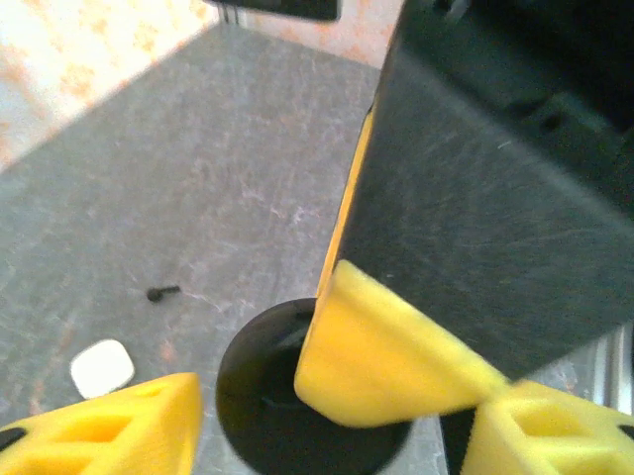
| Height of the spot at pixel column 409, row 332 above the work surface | 30.2 centimeters |
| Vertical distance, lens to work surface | 36.0 centimeters |
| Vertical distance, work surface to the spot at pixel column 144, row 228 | 0.0 centimeters |
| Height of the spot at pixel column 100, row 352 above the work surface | 1.9 centimeters |
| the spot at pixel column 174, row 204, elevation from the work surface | 0.0 centimeters |
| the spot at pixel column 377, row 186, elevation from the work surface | 31.8 centimeters |
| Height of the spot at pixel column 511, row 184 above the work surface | 32.3 centimeters |
